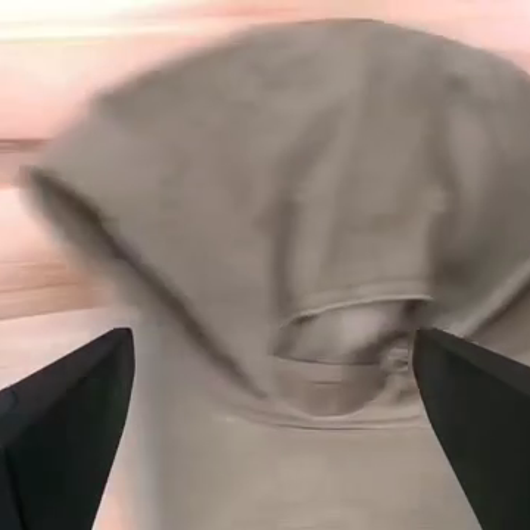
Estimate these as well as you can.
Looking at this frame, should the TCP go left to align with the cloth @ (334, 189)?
No
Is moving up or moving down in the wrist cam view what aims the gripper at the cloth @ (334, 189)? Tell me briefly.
Move up in the image.
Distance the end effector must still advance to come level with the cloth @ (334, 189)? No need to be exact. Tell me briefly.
9 centimeters more.
